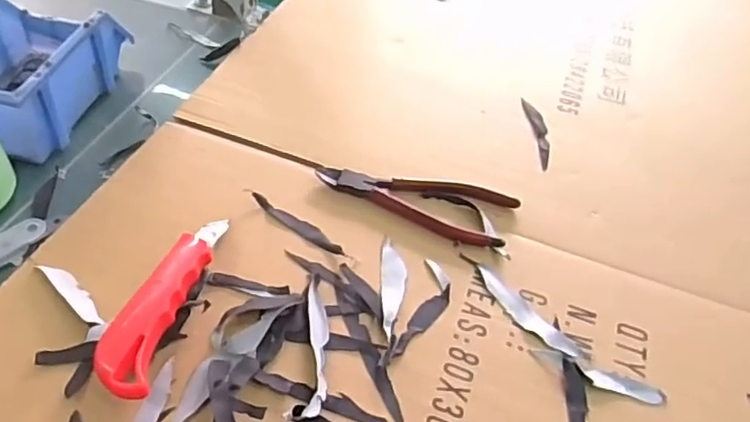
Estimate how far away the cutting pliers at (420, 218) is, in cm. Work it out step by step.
Edges: (314, 172), (520, 206)
Real span across the view ≈ 16.7 cm
Span in the image = sqrt((520 - 314)^2 + (206 - 172)^2) = 209 px
Focal length ≈ 610 px
Depth = focal length * real span / span in the image = 610 * 16.7 / 209 = 48.7 cm
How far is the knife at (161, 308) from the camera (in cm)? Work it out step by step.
Edges: (216, 221), (128, 400)
Real span across the view ≈ 13.3 cm
Span in the image = sqrt((216 - 128)^2 + (400 - 221)^2) = 199 px
Depth = focal length * real span / span in the image = 610 * 13.3 / 199 = 40.8 cm
